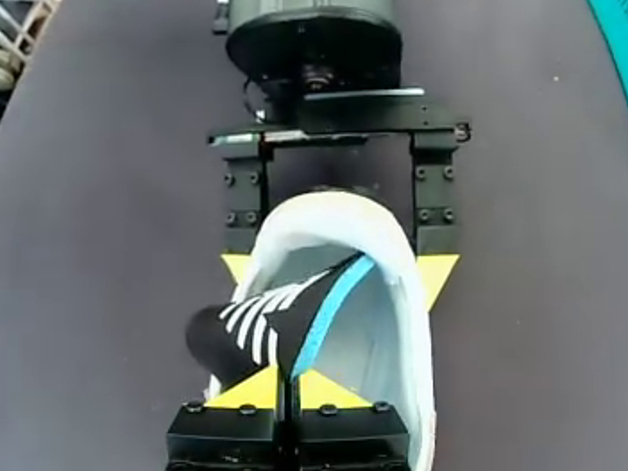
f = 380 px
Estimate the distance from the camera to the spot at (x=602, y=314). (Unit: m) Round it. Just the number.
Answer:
0.21
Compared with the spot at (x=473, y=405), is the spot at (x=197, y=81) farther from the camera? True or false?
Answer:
True.
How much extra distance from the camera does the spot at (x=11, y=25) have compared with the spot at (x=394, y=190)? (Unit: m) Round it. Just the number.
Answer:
0.91
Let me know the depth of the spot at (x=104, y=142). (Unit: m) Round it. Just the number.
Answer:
0.27
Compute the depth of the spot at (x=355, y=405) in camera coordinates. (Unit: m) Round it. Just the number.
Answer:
0.09
